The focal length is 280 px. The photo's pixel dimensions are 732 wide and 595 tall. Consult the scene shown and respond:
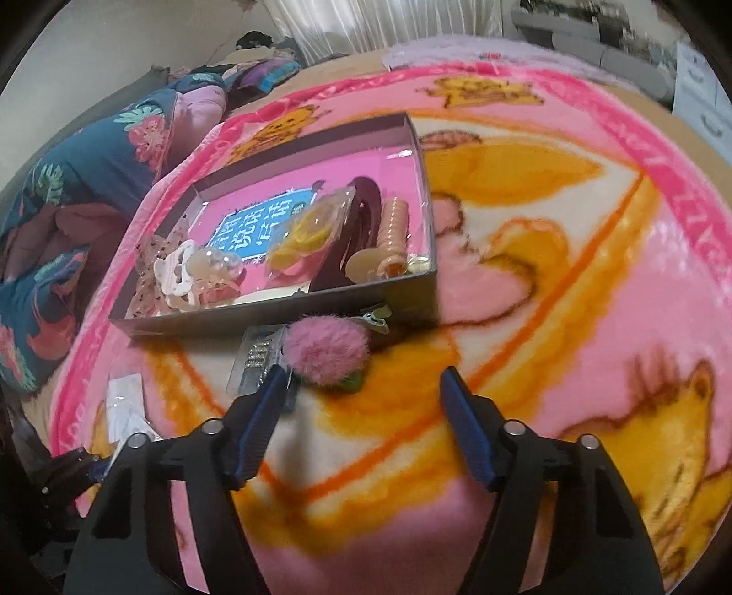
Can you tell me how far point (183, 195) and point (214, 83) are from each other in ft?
3.046

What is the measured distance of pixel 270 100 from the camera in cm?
78.2

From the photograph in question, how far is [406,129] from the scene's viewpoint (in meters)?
0.250

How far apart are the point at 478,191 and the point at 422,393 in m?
0.161

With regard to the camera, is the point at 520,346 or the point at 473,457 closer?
the point at 473,457

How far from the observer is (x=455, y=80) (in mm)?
385

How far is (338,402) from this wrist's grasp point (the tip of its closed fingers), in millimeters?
20

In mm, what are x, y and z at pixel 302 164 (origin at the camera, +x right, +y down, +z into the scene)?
(-70, -158, 294)

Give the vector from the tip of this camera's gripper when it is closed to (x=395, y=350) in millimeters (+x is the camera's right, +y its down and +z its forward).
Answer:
(16, -11, 15)

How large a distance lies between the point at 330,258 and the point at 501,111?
0.327m

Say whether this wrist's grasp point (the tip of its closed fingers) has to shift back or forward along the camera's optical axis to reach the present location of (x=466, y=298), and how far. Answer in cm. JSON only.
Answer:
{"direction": "forward", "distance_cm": 2.1}

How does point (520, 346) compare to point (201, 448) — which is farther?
point (520, 346)

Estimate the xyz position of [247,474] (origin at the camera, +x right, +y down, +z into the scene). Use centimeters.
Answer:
(-3.3, 5.0, 6.5)

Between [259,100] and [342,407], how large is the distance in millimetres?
1228

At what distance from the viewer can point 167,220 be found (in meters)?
0.281

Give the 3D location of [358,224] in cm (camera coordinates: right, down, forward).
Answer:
(-0.3, -4.5, 16.3)

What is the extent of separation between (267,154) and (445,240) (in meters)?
0.242

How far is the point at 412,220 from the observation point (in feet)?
0.621

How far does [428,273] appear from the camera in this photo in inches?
4.53

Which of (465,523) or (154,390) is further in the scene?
(154,390)

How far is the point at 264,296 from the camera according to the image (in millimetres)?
189

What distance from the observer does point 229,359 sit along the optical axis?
6.64 inches

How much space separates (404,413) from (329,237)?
0.101 m

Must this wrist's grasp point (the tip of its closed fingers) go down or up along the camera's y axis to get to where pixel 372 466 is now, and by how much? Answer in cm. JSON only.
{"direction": "down", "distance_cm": 3.7}

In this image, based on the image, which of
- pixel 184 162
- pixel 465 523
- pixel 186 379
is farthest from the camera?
pixel 184 162

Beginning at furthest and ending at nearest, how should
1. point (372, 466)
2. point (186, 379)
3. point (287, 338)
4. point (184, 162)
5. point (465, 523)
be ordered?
point (184, 162) → point (186, 379) → point (287, 338) → point (372, 466) → point (465, 523)

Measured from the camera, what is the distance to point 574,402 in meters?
0.097
